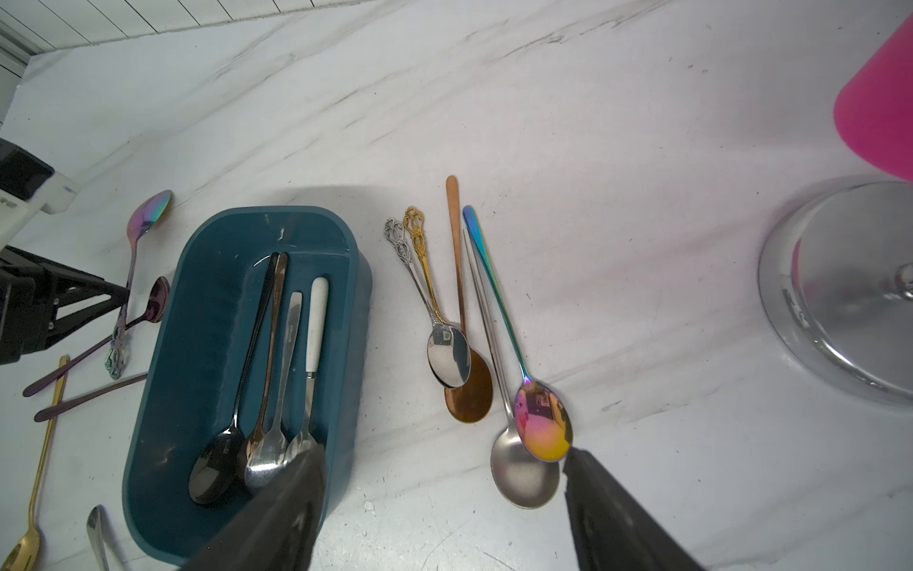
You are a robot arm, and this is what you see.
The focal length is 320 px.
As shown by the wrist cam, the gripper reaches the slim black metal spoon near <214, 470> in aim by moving down.
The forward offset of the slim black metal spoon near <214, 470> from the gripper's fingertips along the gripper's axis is 109mm.
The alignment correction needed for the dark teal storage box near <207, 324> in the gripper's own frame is 219mm to the left and 73mm down.
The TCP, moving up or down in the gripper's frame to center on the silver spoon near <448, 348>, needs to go 71mm down.
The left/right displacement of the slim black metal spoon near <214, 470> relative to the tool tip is 192mm to the left.
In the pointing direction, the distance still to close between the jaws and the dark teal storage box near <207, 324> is 184mm.
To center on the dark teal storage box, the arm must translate left.
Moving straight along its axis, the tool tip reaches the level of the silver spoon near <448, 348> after 150mm.
